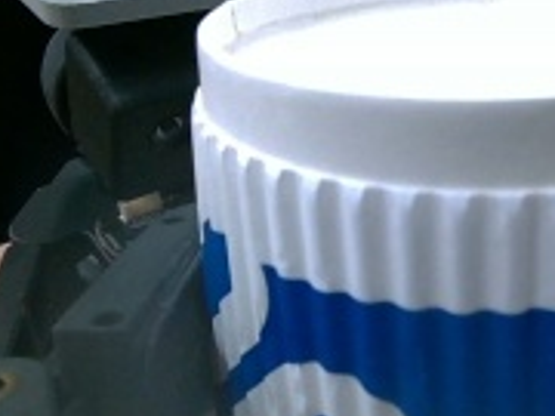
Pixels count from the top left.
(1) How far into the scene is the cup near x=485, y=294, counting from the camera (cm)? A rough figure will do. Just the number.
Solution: 6
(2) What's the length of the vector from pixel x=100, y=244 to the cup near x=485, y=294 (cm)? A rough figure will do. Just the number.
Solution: 10
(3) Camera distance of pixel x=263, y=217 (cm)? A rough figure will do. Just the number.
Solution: 6
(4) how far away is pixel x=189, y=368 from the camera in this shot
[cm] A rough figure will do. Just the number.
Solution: 8
